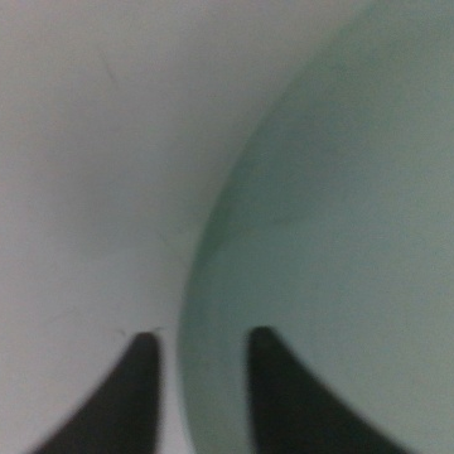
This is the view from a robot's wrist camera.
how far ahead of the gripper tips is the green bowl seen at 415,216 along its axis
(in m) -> To be level with the green bowl seen at 415,216, the gripper must still advance 0.052 m.
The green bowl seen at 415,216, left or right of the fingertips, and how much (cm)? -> The side offset from the fingertips to the green bowl seen at 415,216 works out to 6.0 cm to the right.
